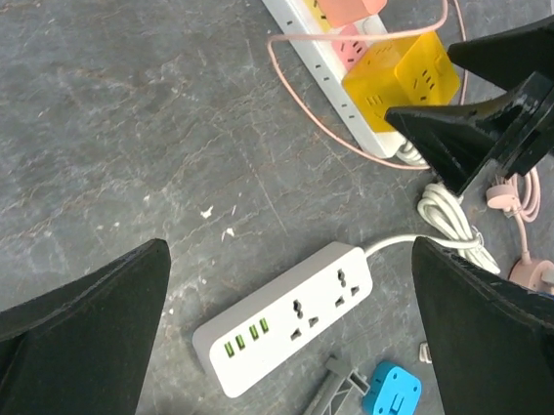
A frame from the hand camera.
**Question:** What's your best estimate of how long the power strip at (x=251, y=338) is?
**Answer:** I'd guess 16.0 centimeters.

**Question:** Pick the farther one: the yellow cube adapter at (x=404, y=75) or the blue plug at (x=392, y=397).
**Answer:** Probably the blue plug.

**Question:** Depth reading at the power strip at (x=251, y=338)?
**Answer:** Depth: 31.0 centimeters.

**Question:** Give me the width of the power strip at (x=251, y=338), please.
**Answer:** About 5.7 centimeters across.

